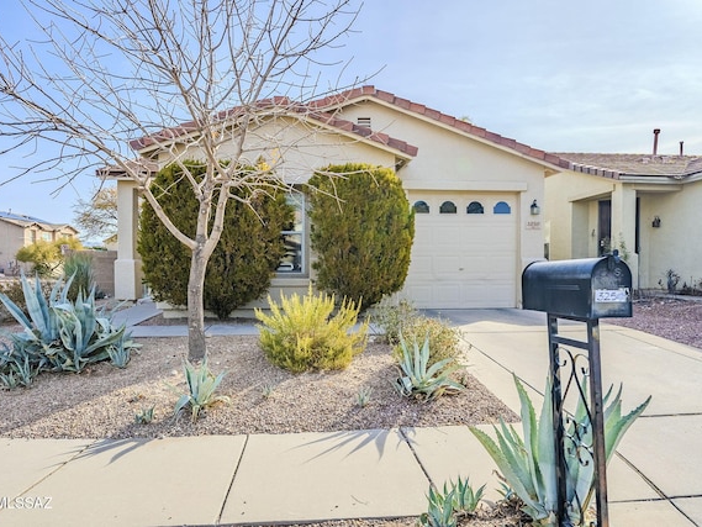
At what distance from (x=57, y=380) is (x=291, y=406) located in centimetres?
278

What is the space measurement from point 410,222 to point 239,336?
12.7 ft

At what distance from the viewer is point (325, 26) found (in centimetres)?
462

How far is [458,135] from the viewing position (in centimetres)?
1020

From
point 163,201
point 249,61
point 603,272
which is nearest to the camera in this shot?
point 603,272

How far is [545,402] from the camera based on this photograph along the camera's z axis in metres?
2.24

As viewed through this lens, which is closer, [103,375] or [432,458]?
[432,458]

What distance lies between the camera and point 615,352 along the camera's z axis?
619cm

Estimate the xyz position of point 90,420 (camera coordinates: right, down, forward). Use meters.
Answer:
(-2.33, 1.40, 3.72)

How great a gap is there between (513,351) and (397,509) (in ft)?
14.0

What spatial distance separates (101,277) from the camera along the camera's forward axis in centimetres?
1239

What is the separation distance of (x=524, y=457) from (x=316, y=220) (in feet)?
20.3

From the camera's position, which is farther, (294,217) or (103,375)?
(294,217)

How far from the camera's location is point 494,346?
6522 millimetres

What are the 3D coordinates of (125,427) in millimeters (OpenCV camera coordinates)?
(-1964, 1425, 3618)

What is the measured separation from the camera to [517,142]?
1006cm

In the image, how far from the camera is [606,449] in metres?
2.19

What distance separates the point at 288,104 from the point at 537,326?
5.92 m

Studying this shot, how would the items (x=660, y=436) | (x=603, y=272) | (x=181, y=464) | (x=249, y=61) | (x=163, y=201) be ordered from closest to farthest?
(x=603, y=272) → (x=181, y=464) → (x=660, y=436) → (x=249, y=61) → (x=163, y=201)

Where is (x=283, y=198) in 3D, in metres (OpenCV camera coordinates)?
(-1.26, -1.21, 7.76)

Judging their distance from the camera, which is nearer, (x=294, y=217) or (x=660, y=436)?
(x=660, y=436)

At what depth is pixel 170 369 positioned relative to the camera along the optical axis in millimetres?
4976

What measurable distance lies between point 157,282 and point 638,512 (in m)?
7.43
